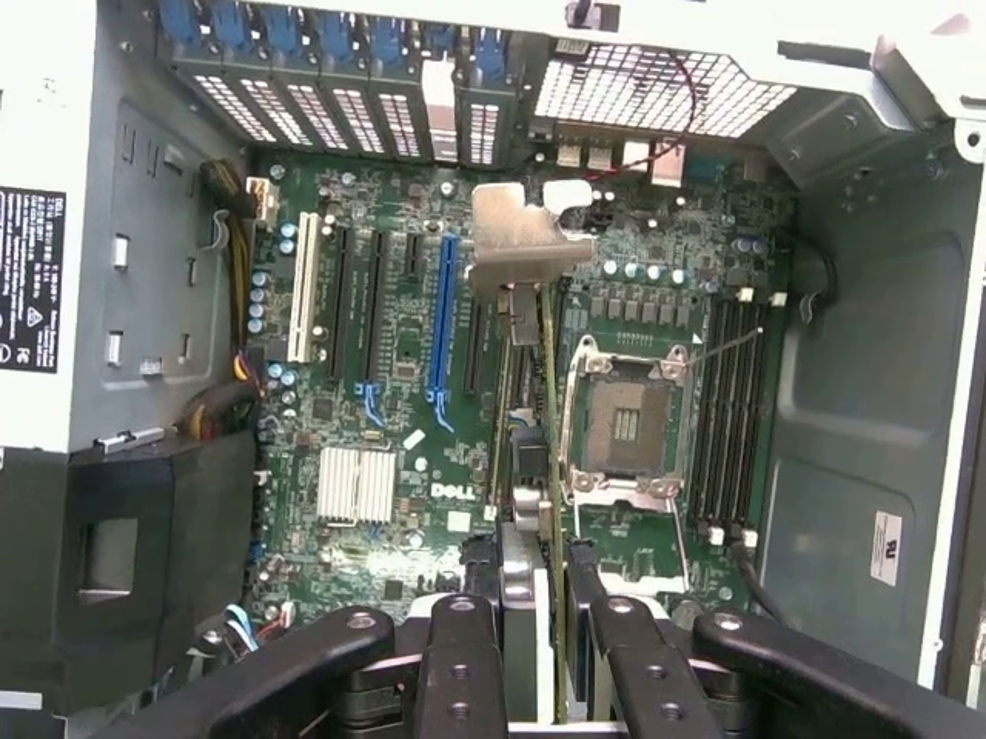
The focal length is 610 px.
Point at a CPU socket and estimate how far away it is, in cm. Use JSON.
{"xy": [618, 450], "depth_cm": 36.4}
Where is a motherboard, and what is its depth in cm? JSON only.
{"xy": [389, 388], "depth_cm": 36.0}
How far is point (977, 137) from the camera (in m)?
0.220
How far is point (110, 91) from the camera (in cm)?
22.2
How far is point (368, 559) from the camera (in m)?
0.362
